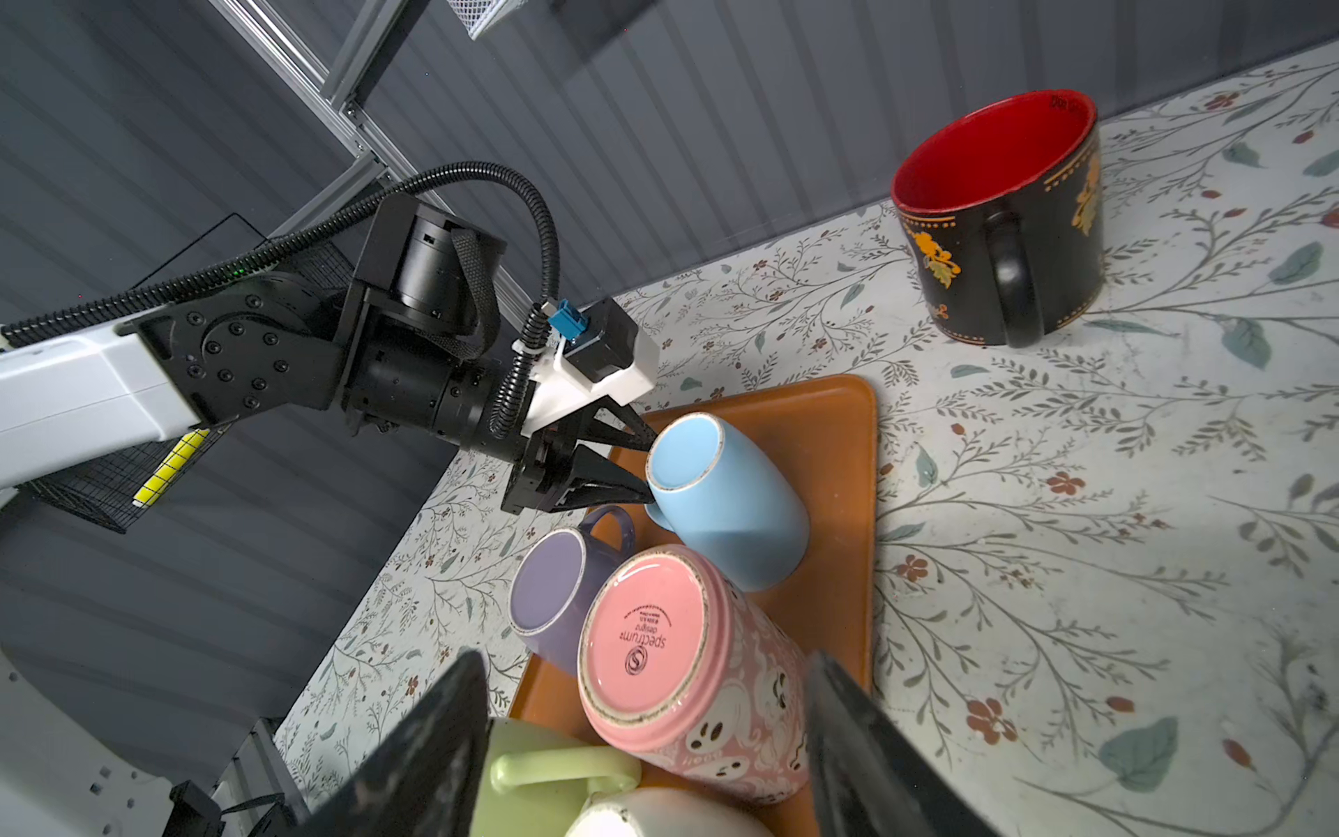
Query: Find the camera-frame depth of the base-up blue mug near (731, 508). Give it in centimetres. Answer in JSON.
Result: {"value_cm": 27.7}
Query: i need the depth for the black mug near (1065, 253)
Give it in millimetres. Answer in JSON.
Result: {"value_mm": 278}
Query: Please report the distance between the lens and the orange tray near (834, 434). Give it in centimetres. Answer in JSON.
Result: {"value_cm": 36.2}
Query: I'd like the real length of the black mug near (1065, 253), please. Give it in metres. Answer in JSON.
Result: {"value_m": 0.148}
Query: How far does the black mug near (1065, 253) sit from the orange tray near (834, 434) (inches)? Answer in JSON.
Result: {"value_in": 6.7}
